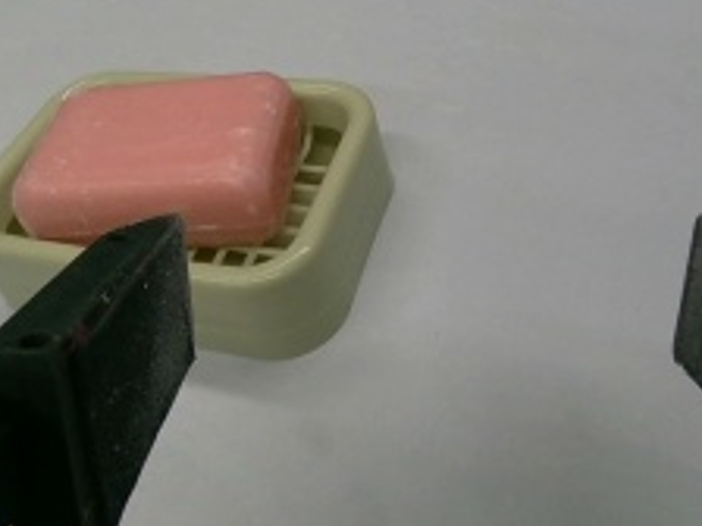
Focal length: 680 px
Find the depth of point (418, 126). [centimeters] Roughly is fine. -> 25
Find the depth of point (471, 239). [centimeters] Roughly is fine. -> 21
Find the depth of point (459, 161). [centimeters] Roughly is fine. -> 23
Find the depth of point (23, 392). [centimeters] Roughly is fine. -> 7
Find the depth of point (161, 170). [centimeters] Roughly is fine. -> 19
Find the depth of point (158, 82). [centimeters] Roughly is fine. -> 21
